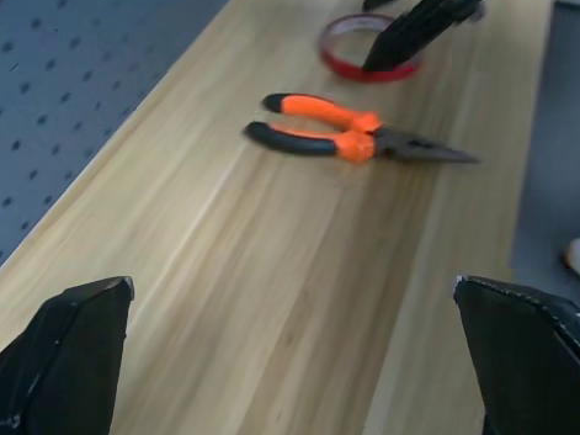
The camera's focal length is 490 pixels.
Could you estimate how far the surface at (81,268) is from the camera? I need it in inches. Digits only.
11.4

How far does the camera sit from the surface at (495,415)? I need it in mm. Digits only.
91

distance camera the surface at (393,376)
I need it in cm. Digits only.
26.0

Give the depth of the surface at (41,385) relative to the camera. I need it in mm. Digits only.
61

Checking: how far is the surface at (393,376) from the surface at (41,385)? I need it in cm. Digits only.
22.6

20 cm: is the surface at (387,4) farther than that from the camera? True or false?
true

